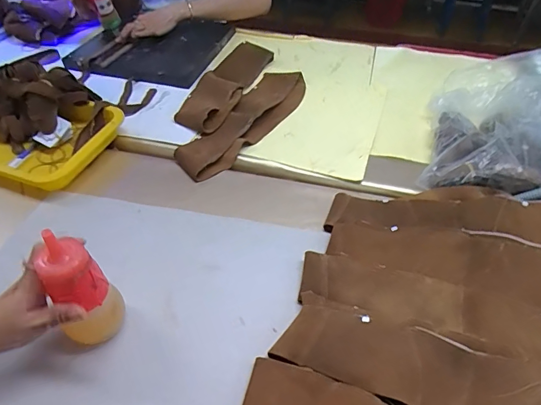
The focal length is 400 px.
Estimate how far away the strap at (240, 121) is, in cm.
75.2
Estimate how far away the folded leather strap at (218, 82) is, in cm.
80.9
